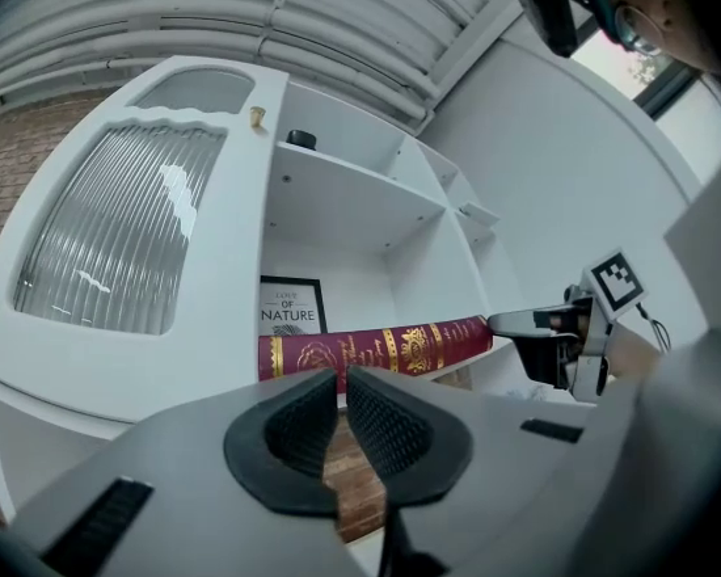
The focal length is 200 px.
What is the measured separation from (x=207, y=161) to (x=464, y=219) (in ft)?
1.825

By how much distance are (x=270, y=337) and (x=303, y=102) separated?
0.587m

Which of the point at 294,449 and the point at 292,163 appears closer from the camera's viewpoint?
the point at 294,449

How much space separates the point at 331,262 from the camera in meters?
0.490

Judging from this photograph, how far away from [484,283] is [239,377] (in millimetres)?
700

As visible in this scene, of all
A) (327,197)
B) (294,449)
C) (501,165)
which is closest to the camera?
(294,449)

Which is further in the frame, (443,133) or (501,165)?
(443,133)

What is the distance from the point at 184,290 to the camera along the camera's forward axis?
0.107 metres

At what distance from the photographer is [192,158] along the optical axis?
0.144 meters

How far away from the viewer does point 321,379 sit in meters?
0.096

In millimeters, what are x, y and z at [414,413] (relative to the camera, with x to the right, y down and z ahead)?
(20, 46, 65)

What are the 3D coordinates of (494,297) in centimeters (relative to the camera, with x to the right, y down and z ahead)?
(43.1, 3.1, 57.8)

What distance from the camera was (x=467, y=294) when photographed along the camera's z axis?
1.277ft

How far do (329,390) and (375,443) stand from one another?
3.7 centimetres

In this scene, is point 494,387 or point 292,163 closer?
point 292,163

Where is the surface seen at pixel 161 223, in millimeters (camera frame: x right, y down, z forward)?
(-165, -53, 114)

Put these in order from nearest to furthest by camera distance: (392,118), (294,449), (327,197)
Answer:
(294,449), (327,197), (392,118)

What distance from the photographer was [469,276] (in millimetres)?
385

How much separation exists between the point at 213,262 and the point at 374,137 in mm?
620

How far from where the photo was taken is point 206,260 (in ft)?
0.396

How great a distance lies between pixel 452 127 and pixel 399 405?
1544mm

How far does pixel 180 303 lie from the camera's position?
0.103 metres

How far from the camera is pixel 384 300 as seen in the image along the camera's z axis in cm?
54.6
